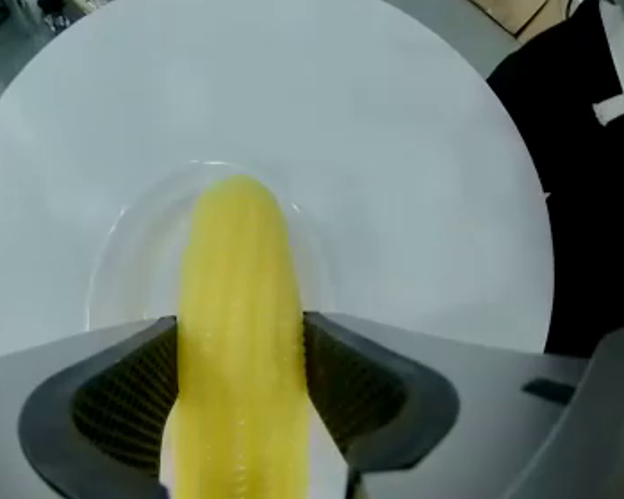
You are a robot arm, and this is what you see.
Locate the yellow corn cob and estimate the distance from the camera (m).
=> (238, 339), 0.107 metres
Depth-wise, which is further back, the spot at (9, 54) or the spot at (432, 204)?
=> spot at (9, 54)
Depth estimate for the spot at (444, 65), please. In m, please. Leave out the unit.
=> 0.225
